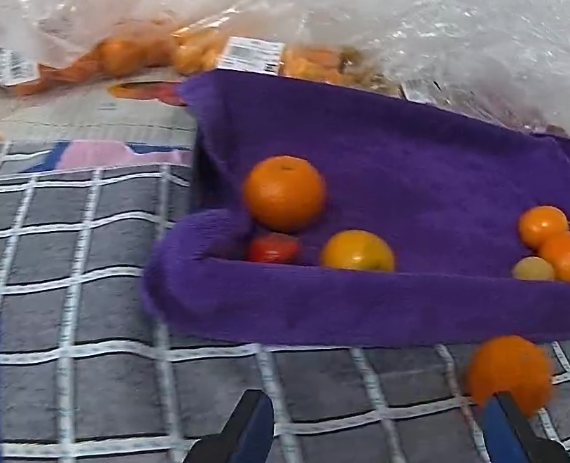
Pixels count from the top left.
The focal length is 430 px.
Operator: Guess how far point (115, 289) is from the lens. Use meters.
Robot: 0.174 m
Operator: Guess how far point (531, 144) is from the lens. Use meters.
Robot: 0.359 m
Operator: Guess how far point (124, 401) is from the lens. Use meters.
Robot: 0.139 m
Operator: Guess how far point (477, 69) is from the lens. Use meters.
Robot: 0.360 m
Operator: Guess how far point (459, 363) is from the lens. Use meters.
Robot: 0.182 m
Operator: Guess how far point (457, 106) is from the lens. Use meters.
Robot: 0.383 m
